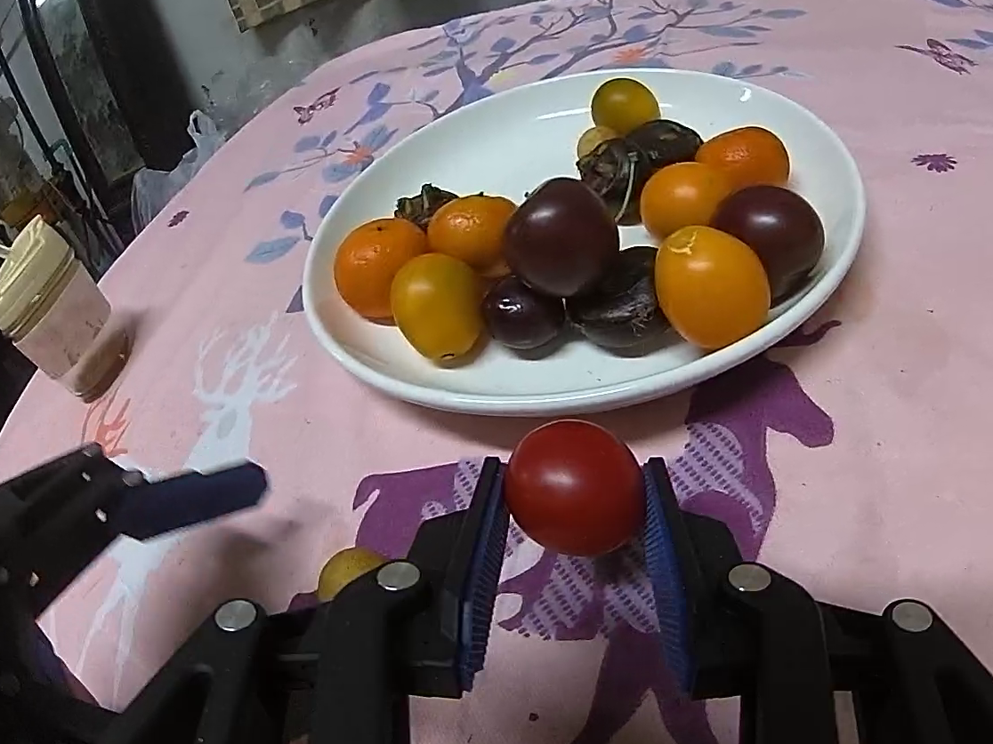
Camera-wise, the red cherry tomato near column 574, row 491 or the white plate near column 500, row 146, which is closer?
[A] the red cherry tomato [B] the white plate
A
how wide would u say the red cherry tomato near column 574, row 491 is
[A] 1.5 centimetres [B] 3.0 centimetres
B
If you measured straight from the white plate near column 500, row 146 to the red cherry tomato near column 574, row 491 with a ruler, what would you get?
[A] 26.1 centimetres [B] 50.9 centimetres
A
